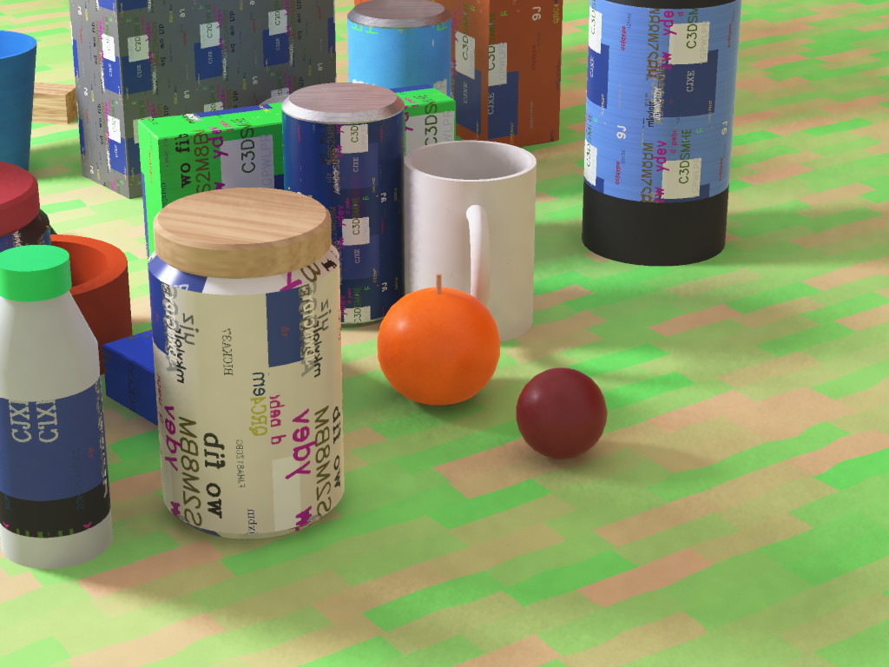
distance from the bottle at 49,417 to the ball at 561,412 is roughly 234 millimetres
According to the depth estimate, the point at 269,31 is 1241 millimetres from the camera.
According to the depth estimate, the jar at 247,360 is 765 millimetres from the camera.
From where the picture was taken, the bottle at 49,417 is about 754 millimetres away.
